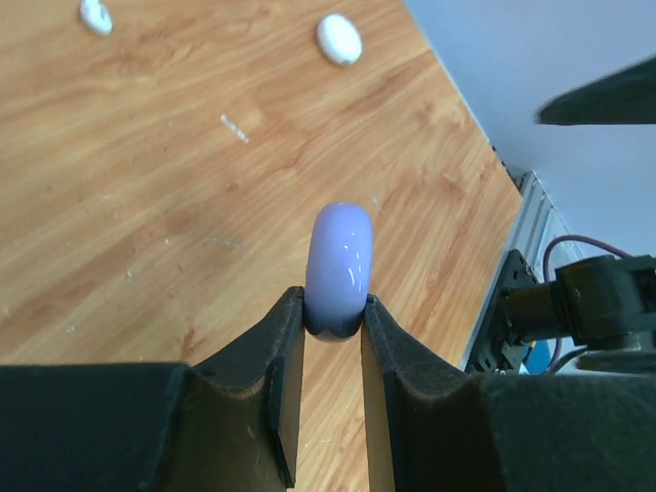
The breadth of the round pale purple case is about 2 cm.
Depth comparison of the white earbud at (94, 15) and the round pale purple case: the farther is the white earbud.
The object referred to as the round pale purple case is roughly 4 cm long.
